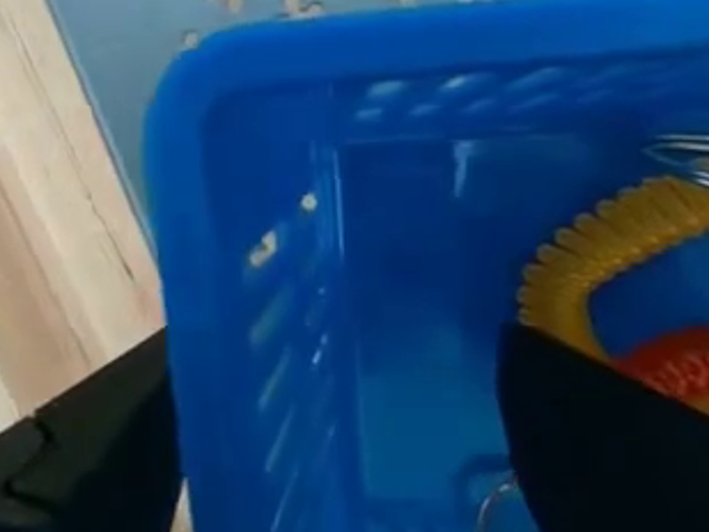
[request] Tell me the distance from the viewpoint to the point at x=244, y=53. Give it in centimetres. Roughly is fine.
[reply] 6 cm
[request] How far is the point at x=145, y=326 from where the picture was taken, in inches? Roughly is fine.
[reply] 11 in
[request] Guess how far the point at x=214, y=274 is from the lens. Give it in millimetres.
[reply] 69 mm
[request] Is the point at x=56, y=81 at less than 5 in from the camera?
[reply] no
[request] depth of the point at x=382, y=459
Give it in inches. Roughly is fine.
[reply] 5 in
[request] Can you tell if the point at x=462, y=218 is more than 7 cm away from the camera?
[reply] yes
